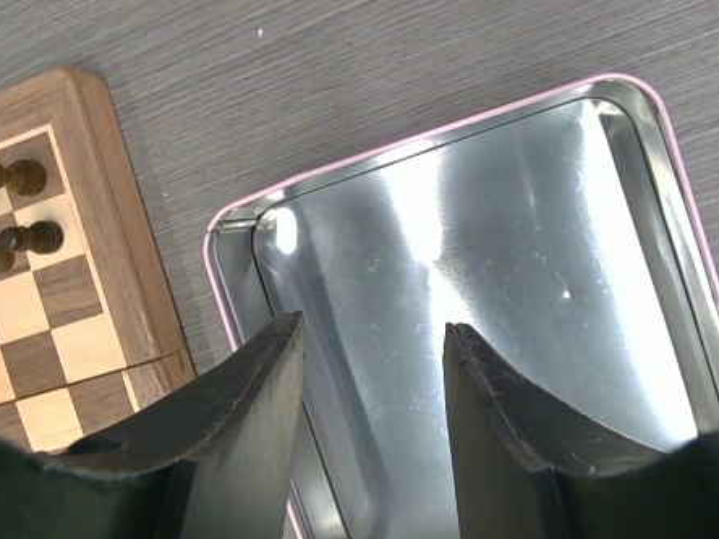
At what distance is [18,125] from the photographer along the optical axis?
0.993ft

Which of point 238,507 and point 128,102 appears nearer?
point 238,507

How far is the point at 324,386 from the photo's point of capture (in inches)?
12.05

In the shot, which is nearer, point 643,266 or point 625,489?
point 625,489

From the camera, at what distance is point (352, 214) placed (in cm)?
29.5

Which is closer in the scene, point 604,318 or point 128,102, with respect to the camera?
point 604,318

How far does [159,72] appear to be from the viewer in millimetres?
311

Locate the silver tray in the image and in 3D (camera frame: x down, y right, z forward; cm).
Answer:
[510, 275], at (0.3, 6.8, 28.2)

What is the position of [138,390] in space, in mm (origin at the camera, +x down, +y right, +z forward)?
(57, -103, 302)

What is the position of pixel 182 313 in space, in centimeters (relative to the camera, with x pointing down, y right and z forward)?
(2.2, -8.8, 32.1)

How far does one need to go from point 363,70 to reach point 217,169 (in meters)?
0.085

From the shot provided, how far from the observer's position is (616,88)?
23.2 centimetres

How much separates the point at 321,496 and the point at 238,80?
0.203 m

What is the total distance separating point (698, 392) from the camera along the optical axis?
27.0 cm

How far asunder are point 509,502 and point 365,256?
22.2 centimetres

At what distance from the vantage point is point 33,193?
0.303 metres

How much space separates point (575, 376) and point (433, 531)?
0.331 feet

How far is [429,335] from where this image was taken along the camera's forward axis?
0.962 feet
